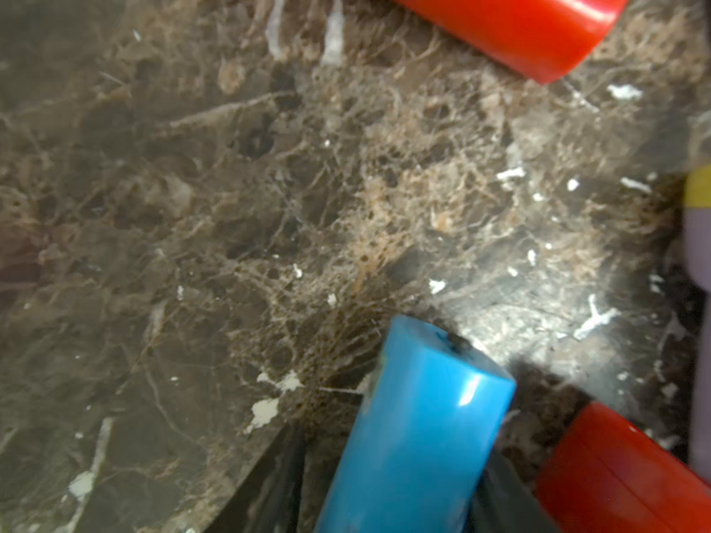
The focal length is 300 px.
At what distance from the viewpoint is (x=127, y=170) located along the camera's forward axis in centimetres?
9.4

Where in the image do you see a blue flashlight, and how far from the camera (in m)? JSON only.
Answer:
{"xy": [416, 439], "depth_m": 0.061}

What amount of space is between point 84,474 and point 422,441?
0.113m

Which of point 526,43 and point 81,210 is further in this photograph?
point 81,210

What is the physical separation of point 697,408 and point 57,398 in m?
0.197

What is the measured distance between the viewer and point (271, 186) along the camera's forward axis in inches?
3.63

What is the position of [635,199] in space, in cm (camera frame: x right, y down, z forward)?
(8.9, -2.0, 8.8)

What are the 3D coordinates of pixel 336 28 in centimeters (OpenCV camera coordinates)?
(-0.5, -6.5, 8.7)

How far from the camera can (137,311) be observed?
97 mm

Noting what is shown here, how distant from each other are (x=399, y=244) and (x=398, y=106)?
0.039 metres

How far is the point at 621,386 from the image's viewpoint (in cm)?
9.4

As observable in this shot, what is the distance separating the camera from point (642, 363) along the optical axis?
93 millimetres

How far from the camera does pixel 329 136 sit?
90 mm

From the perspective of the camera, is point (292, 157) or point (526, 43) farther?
point (292, 157)

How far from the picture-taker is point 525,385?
3.73 inches

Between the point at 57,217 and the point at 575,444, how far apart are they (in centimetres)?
16.3

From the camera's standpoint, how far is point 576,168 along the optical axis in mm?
88
